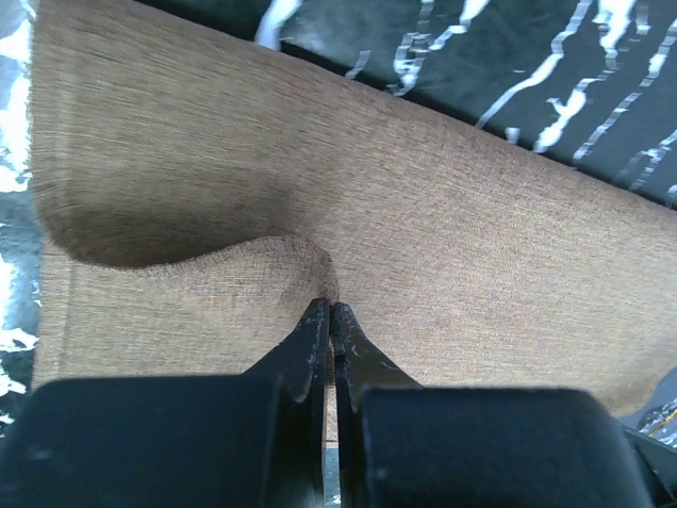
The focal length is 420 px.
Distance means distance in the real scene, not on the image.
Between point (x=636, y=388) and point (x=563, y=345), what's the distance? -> ~14.5 centimetres
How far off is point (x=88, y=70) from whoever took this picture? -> ~12.3 centimetres
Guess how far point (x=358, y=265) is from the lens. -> ~19.0 centimetres
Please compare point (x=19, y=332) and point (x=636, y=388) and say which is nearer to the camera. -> point (x=19, y=332)
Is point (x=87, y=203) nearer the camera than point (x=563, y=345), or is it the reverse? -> point (x=87, y=203)
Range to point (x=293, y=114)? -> ~14.7 centimetres
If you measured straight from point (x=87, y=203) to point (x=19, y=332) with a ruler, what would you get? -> ~7.6 centimetres
